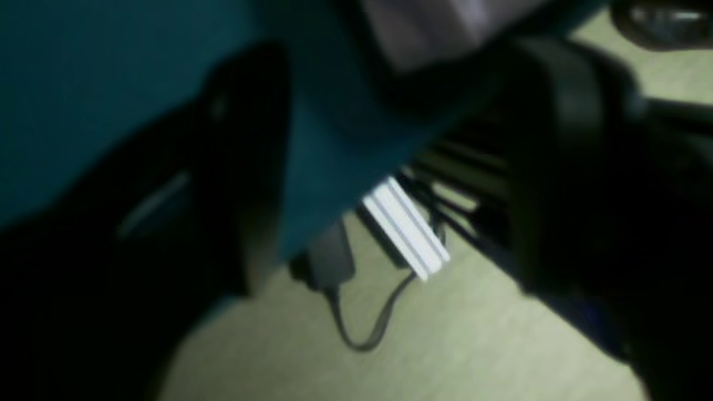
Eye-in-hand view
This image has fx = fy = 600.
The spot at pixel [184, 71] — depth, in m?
About 0.126 metres
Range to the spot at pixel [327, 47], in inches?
About 5.2 inches
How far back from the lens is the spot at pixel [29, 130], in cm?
About 12.0 centimetres
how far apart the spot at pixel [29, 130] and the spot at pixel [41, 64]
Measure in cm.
About 1.3 centimetres
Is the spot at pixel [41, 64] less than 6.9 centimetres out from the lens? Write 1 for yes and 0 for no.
0
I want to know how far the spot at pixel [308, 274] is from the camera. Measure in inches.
About 36.1 inches
